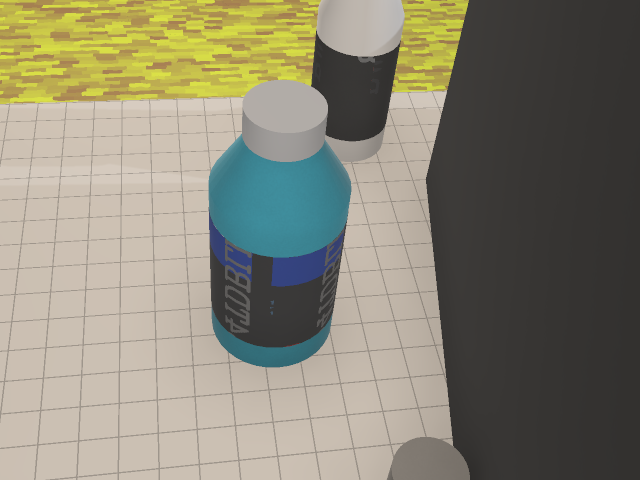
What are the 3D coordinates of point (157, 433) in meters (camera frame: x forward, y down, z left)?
(0.327, 0.078, 0.066)

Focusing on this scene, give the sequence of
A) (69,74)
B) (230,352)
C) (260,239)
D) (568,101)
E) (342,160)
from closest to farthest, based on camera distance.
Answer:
1. (568,101)
2. (260,239)
3. (230,352)
4. (342,160)
5. (69,74)

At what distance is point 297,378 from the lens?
0.351m

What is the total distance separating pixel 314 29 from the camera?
1.715 metres

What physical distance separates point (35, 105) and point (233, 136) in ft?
0.376

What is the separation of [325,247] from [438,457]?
0.087m

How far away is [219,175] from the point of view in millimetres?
301

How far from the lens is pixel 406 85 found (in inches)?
63.22

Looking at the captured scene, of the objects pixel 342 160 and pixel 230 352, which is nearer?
pixel 230 352

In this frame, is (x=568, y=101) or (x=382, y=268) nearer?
(x=568, y=101)

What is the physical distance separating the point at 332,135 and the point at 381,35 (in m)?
0.066

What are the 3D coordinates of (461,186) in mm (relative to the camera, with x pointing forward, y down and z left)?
(354, -23, -62)

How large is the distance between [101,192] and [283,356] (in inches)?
5.54

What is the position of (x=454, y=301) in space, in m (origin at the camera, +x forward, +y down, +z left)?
(0.351, 0.027, -0.058)

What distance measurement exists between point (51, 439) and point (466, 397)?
16.5 centimetres

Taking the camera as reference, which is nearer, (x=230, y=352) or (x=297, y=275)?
(x=297, y=275)

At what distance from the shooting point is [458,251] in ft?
1.150

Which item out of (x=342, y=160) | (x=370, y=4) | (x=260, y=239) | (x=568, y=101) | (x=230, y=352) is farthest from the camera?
(x=342, y=160)

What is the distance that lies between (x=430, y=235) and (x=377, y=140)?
67 mm

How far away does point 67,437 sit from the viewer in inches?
12.72

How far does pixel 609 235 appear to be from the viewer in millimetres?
190

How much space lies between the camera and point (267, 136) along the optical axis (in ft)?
0.904

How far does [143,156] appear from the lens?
1.440 ft
